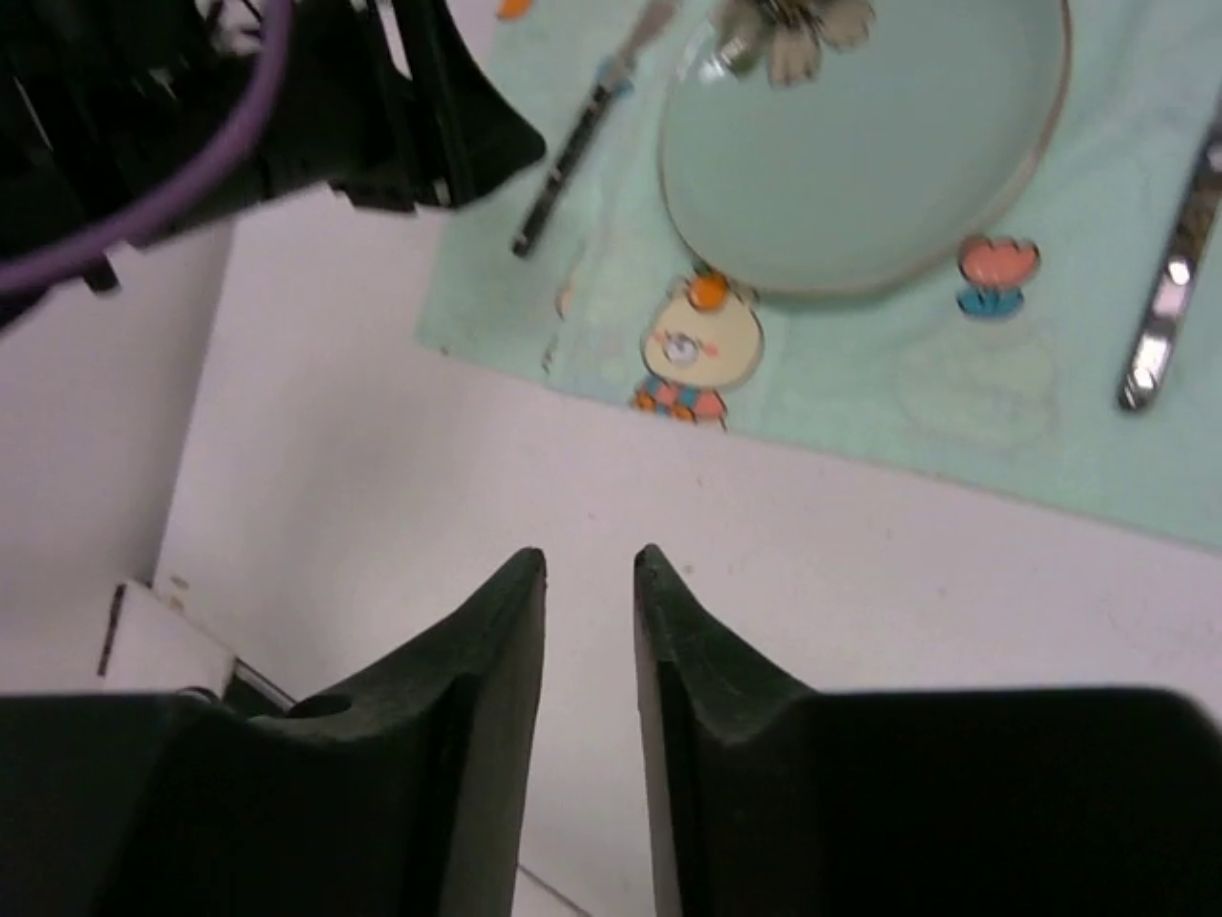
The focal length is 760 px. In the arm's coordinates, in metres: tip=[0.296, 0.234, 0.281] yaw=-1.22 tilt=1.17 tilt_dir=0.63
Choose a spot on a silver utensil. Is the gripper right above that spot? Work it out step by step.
Silver utensil: pixel (1169, 287)
Going straight down, the gripper lands at: (893, 596)
Error right in the picture ~ 0.122 m
Error up in the picture ~ 0.119 m
Picture right, in the arm's axes = (cos(yaw), sin(yaw)) = (cos(-1.22), sin(-1.22)) = (0.344, -0.939)
Picture up, in the arm's axes = (-sin(yaw), cos(yaw)) = (0.939, 0.344)
Move = error right * picture right + error up * picture up = 0.122 * (0.344, -0.939) + 0.119 * (0.939, 0.344) = (0.154, -0.074) m
New position = tip + move = (0.296, 0.234) + (0.154, -0.074) = (0.450, 0.160) m
Length of the move = sqrt(0.154**2 + (-0.074)**2) = 0.171 m
Lined up (within 0.02 m)? 0.171 >= 0.02, so no
